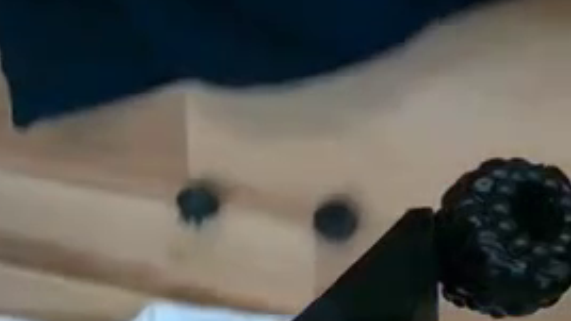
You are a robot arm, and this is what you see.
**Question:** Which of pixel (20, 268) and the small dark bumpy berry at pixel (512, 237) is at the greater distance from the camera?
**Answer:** Pixel (20, 268).

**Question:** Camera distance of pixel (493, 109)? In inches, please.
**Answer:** Approx. 8.6 inches.

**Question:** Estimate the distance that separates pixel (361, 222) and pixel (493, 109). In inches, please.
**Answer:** Approx. 2.5 inches.

